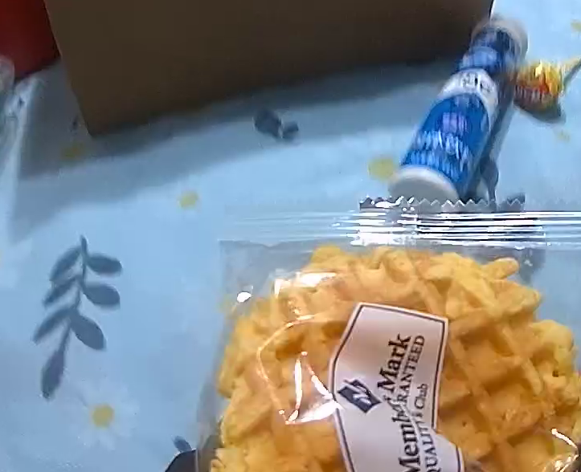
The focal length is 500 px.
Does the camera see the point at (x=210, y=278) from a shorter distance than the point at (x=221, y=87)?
Yes
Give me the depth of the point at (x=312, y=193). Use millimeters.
About 207 mm
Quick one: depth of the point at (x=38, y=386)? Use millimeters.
About 163 mm
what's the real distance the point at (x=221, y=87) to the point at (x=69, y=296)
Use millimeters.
About 118 mm
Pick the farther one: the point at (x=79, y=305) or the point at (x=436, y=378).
The point at (x=79, y=305)
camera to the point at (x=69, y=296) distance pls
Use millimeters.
About 186 mm
